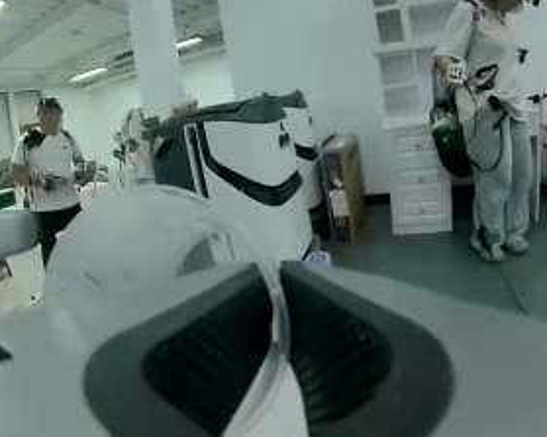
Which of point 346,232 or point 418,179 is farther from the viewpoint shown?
point 346,232

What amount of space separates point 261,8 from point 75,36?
3.106m

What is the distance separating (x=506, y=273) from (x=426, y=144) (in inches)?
33.41

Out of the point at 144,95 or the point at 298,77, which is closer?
the point at 144,95

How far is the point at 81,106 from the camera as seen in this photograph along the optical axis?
4924 mm

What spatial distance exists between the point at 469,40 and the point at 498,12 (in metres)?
0.250

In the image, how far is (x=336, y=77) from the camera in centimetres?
210.2

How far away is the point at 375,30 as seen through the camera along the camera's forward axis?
168.5cm

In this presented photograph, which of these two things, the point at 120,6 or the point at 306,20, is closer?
the point at 306,20

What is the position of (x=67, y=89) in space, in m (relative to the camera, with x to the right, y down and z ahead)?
(-4.100, -2.237, 4.693)

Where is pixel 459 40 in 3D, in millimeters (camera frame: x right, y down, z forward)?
(912, -786, 1078)

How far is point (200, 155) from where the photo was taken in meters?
1.265

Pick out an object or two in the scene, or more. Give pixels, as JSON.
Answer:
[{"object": "cup", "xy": [136, 255]}]

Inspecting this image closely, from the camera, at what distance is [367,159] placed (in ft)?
7.615

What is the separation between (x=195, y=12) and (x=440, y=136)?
12.106 ft

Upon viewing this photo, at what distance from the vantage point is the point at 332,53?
2027 millimetres

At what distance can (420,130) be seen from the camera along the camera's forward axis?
1.597 metres

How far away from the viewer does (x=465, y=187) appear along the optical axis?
219.2 cm
